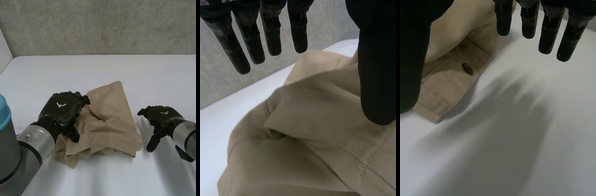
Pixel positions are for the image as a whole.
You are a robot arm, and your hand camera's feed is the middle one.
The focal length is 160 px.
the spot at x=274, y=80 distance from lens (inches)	27.7
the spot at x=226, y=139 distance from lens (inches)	17.2
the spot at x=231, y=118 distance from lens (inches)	20.6
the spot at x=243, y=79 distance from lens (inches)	29.0
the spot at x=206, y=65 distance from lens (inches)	25.5
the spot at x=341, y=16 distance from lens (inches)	37.6
